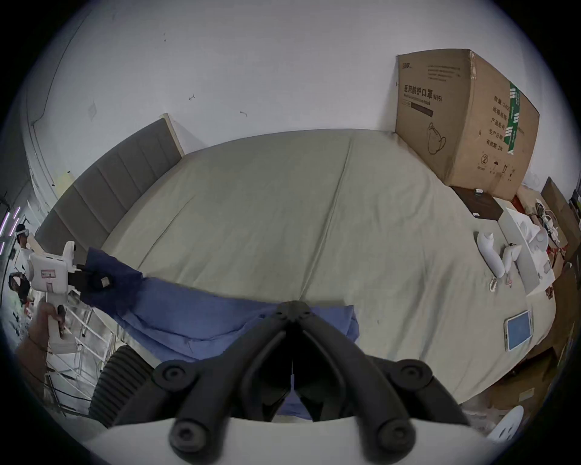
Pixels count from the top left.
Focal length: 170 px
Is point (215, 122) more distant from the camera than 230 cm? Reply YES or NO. NO.
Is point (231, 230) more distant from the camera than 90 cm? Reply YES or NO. NO.
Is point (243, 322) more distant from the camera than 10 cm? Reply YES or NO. YES.
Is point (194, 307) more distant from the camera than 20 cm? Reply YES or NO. YES.
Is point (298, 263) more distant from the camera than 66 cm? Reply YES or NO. NO.
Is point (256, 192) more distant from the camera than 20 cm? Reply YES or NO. YES.
